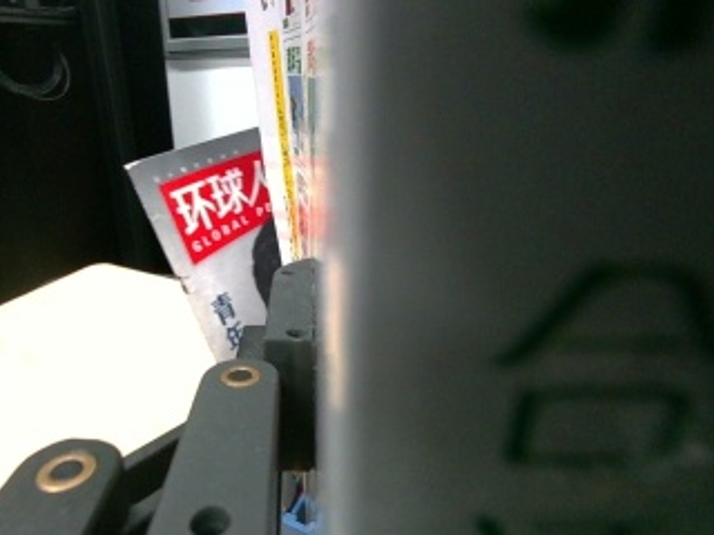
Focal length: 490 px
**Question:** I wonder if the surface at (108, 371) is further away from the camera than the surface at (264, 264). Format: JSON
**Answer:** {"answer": true}

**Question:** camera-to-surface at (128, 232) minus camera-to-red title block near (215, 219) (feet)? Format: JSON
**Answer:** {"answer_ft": 4.5}

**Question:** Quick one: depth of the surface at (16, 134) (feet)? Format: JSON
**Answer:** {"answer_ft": 4.5}

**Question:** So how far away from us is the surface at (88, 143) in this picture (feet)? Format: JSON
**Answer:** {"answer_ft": 5.2}

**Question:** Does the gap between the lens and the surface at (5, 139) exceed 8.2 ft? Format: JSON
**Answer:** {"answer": false}

